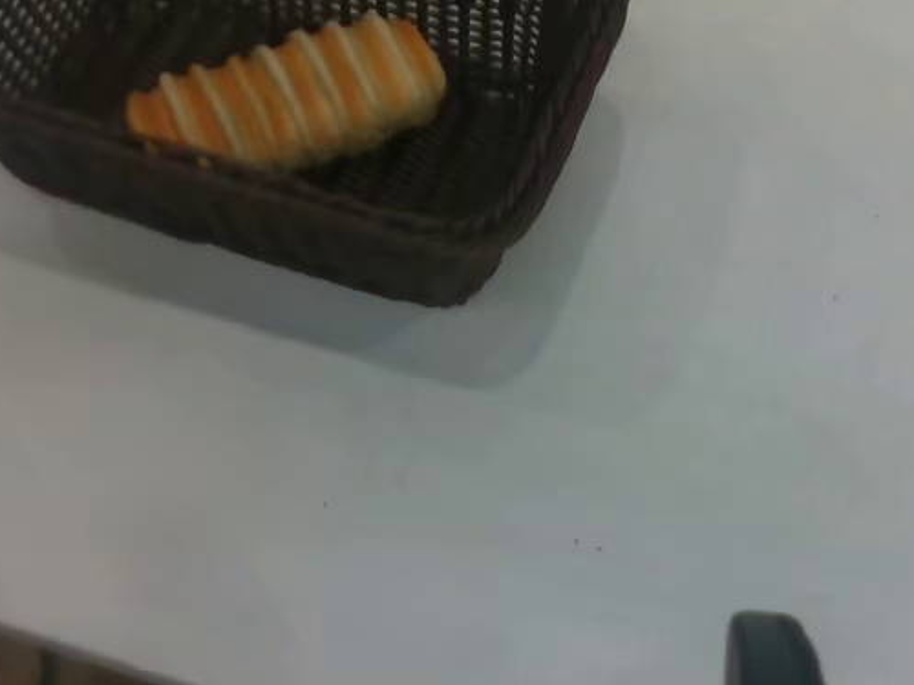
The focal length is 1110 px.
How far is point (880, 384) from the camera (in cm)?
50.4
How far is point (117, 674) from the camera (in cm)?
42.1
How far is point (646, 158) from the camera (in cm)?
56.4
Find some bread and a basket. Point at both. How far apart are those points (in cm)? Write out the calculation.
Bread: pixel (284, 94), depth ~ 49.5 cm
Basket: pixel (567, 126), depth ~ 46.0 cm
Gap across the image ~ 12.7 cm
Depth gap = 49.5 - 46.0 = 3.5 cm
Total distance = sqrt(gap across the image**2 + depth gap**2) = sqrt(12.7**2 + 3.5**2) = 13.2 cm
